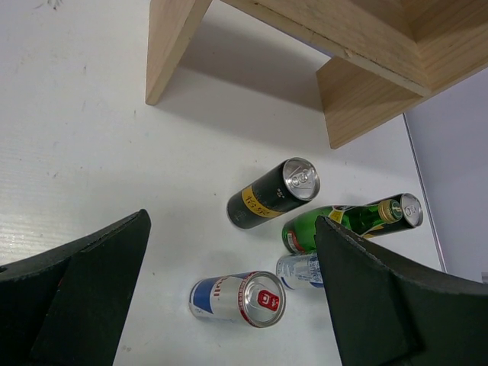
Please report the left/right offset of the shelf leg at pixel column 171, row 46 from the gripper.
Options: right: 7.9 centimeters | left: 7.9 centimeters
Answer: left: 7.9 centimeters
How far past the fingertips, in the pointing direction, is the shelf leg at pixel column 171, row 46?
Options: 45.0 centimeters | 25.7 centimeters
Answer: 25.7 centimeters
